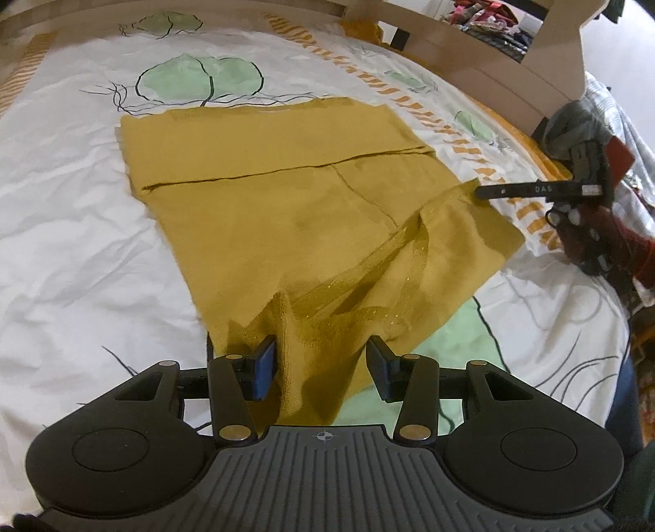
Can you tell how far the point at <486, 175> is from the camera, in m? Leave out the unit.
0.485
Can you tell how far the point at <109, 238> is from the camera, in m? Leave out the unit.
0.188
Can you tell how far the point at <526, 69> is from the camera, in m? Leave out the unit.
0.686
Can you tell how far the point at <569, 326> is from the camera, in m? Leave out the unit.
0.259
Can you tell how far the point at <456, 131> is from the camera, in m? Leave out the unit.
0.591
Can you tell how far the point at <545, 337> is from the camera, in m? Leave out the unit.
0.258
